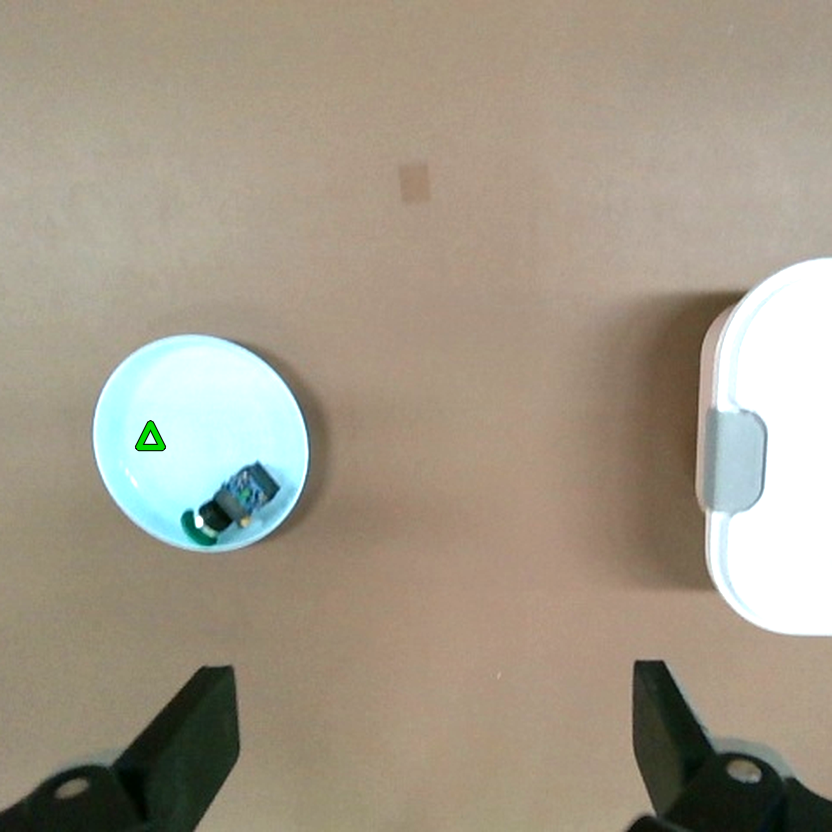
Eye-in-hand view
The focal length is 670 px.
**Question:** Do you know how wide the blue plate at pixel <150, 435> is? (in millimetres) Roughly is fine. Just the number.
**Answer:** 188

